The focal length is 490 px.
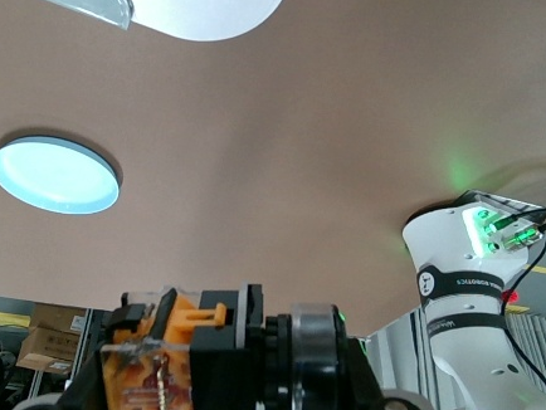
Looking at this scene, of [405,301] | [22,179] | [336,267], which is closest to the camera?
[22,179]

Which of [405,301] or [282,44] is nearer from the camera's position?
[282,44]

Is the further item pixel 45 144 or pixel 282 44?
pixel 45 144

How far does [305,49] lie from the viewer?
0.531m

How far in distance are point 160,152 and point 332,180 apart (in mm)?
259

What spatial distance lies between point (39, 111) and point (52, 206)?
0.719 feet

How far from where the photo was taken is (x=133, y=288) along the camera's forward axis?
1.112 metres

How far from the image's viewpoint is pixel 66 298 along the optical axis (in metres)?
1.173

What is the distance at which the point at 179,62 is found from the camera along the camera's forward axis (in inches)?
21.50

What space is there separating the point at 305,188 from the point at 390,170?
132mm

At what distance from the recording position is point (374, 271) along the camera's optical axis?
1.009 m

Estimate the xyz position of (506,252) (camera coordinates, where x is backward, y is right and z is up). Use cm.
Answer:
(-75.3, 35.6, -7.1)

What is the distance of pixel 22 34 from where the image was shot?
1.685 feet

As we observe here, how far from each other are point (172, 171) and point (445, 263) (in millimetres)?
432

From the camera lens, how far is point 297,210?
2.676ft

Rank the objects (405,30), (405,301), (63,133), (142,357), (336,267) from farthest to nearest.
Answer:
(405,301), (336,267), (63,133), (405,30), (142,357)

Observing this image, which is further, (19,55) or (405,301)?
(405,301)

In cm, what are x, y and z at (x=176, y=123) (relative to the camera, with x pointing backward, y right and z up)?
(-63.7, -12.7, 10.8)

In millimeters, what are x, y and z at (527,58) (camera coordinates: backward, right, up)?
(-539, 284, 164)

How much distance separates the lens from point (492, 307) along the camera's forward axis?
69.7 cm

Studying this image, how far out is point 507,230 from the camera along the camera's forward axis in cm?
76.6

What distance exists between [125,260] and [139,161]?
0.349 m

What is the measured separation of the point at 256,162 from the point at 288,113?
112 mm
